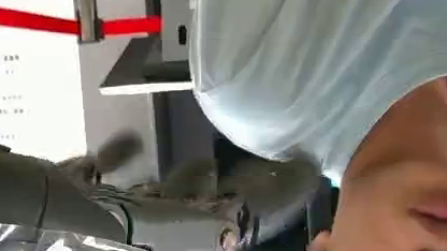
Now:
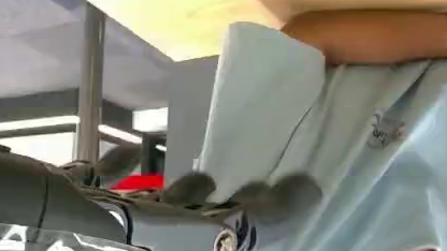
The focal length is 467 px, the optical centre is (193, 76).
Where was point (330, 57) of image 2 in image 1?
out of view
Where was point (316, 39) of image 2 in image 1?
out of view
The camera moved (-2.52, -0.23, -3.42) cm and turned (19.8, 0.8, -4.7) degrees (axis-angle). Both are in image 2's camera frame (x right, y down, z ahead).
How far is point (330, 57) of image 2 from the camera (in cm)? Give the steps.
Match in image 1: out of view, so can't triangulate
Depth by eye ≈ 52.3 cm
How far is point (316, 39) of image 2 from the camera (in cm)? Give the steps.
Match in image 1: out of view, so can't triangulate
Depth by eye ≈ 52.6 cm
